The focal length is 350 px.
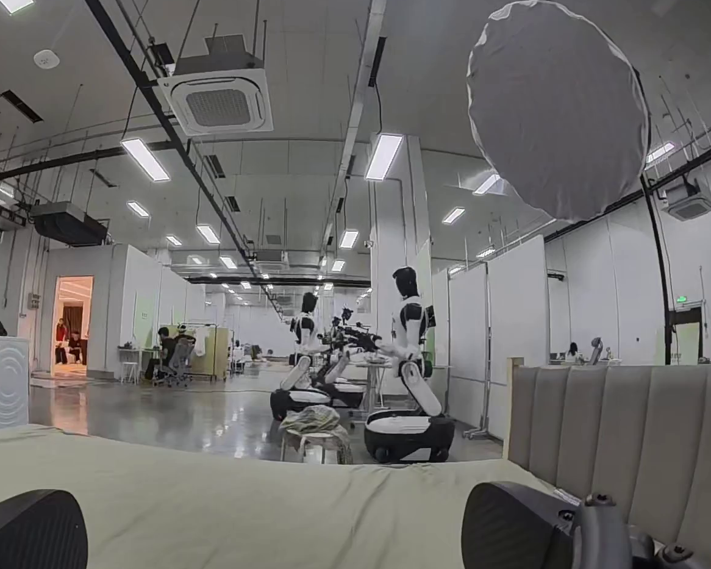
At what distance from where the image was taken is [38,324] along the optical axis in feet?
18.41

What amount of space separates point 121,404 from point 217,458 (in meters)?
4.20

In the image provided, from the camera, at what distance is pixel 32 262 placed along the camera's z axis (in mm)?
5452

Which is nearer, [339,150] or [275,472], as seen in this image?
[275,472]

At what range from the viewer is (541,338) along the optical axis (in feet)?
8.57

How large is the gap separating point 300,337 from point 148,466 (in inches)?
129.51

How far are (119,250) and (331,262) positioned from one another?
17.276 ft

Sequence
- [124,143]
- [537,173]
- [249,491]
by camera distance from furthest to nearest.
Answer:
1. [124,143]
2. [537,173]
3. [249,491]

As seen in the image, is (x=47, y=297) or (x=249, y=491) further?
(x=47, y=297)

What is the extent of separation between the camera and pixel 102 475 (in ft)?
2.16

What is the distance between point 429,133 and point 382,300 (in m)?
3.60

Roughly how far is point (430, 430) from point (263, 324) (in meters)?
6.47

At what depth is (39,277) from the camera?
224.51 inches

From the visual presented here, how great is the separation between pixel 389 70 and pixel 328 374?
503.1 cm

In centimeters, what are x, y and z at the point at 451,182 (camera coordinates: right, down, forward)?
(246.3, -253.5, 843.0)

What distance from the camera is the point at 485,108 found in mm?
1362

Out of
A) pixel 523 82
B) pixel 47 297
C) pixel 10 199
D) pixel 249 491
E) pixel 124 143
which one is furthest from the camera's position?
pixel 47 297

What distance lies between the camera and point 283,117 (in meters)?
6.23

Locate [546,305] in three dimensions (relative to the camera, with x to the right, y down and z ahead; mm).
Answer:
(1560, 125, 2595)

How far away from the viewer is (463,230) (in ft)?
34.40

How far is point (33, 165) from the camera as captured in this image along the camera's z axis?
12.080 ft

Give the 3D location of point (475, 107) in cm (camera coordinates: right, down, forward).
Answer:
(56.6, -78.3, 139.8)

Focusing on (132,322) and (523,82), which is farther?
(132,322)
